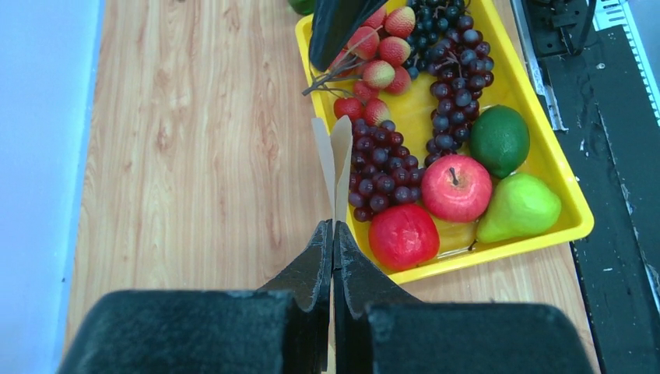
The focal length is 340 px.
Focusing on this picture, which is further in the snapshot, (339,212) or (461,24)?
(461,24)

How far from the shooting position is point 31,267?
50.2 cm

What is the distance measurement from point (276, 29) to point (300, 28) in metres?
0.11

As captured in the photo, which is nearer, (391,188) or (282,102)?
(391,188)

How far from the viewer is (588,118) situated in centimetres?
40.9

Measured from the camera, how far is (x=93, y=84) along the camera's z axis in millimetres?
613

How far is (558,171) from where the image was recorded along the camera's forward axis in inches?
13.77

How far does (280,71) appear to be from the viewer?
0.53 m

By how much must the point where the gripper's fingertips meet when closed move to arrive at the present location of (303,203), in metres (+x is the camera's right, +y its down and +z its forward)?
(-0.043, 0.001, 0.317)

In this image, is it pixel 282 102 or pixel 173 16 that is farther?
pixel 173 16

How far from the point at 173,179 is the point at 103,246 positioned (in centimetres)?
15.2

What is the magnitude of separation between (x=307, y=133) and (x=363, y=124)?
0.10 meters

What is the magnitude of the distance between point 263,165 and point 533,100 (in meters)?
0.35

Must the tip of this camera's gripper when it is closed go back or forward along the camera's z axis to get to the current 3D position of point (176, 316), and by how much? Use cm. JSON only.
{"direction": "back", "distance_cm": 11.8}

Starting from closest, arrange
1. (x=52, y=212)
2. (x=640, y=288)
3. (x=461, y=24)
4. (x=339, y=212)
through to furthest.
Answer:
(x=339, y=212), (x=640, y=288), (x=461, y=24), (x=52, y=212)

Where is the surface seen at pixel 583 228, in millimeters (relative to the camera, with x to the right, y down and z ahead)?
(244, 38, 329)

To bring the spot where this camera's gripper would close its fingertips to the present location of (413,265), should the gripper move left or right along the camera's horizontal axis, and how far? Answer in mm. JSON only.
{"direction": "right", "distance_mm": 85}

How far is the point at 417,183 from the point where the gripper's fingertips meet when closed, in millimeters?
255

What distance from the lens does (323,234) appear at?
0.412 feet

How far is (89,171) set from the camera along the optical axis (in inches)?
22.19

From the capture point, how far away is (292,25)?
0.54 meters

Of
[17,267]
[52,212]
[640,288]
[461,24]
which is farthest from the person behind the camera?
[52,212]

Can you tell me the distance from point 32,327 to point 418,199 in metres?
0.59

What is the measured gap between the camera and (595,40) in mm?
423

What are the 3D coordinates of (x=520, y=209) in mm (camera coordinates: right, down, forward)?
(187, 19, 339)

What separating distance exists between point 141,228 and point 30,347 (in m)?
0.23

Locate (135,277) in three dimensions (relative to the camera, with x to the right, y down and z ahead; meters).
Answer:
(-0.298, 0.131, 0.498)
